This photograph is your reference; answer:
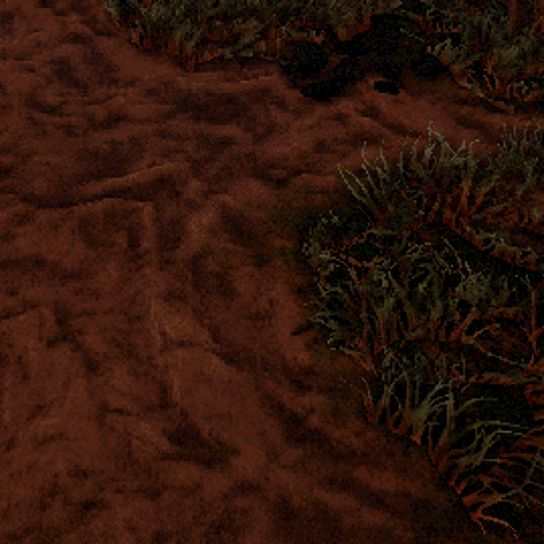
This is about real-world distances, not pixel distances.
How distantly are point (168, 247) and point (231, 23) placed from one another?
121cm

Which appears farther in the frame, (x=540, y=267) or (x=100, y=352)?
(x=540, y=267)

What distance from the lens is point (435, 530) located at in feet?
5.01

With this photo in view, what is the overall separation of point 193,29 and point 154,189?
931 millimetres

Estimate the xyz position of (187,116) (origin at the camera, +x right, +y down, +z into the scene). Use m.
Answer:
(-0.33, -0.60, 2.40)

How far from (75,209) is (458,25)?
189 centimetres

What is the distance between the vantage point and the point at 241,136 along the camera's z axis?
232 cm

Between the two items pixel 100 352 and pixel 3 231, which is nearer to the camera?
pixel 100 352

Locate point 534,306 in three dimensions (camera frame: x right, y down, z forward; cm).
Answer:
(64, 6, 179)

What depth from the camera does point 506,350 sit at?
1.81 m

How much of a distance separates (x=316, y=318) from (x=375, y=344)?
16 centimetres

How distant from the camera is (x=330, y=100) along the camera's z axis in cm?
251

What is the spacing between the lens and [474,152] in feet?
7.72

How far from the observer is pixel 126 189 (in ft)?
6.93

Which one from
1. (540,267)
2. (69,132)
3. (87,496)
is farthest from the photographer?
(69,132)

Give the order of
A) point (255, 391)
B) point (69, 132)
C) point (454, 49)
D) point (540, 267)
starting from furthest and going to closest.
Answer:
point (454, 49) > point (69, 132) > point (540, 267) > point (255, 391)

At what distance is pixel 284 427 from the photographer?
5.40ft

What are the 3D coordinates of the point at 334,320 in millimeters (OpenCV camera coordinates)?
(153, 111, 1821)

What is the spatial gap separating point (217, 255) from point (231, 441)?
1.79 ft

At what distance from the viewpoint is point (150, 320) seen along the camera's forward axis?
177 cm

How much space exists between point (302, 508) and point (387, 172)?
1.01 metres

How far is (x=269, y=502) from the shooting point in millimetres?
1527
